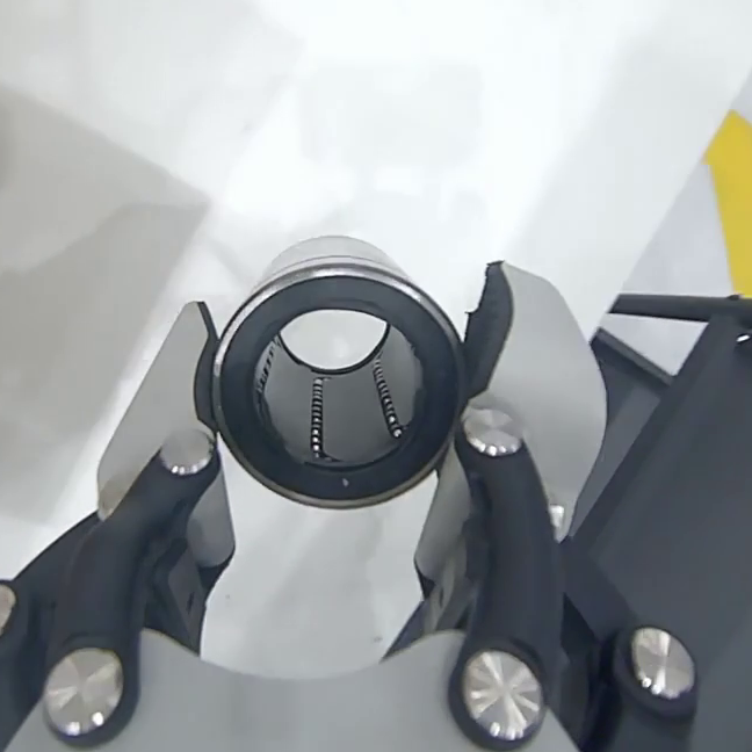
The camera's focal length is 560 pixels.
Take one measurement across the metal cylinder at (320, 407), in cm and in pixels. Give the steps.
Actual span ≈ 4.7 cm
Opposite edges: (264, 482), (413, 284)
Span in the image = √((413 − 264)² + (482 − 284)²) = 248 px
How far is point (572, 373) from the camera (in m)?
0.095
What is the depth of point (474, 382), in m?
0.101
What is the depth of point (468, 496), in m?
0.084
